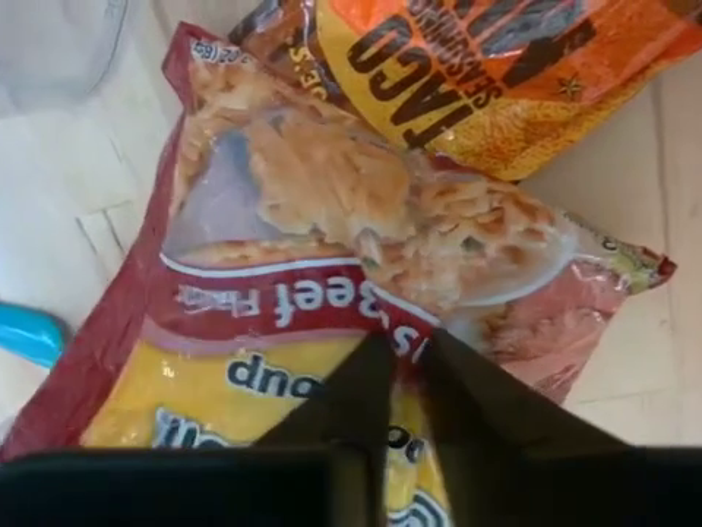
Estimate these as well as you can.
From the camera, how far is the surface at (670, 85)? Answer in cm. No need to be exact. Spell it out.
Twelve centimetres.
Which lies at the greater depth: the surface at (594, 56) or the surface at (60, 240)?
The surface at (60, 240).
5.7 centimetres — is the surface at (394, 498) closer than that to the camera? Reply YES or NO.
NO.
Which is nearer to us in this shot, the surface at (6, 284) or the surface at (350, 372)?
The surface at (350, 372).
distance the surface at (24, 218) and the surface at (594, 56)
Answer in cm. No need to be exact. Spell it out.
Eighteen centimetres.
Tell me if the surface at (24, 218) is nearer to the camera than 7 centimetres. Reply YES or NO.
NO.
